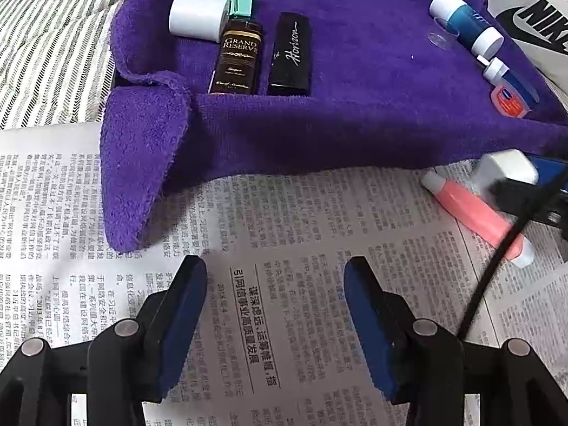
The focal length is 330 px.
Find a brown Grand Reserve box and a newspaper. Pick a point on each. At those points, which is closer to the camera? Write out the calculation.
Brown Grand Reserve box: at (237, 55), depth ≈ 17.3 cm
Newspaper: at (281, 344), depth ≈ 11.7 cm
Compare the depths: 11.7 < 17.3
Closer: newspaper
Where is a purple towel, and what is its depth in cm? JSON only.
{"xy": [362, 106], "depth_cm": 13.8}
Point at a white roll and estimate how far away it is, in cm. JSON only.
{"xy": [198, 15], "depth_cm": 16.9}
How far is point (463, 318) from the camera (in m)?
0.134
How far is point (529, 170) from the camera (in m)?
0.157
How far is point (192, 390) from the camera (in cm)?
10.1
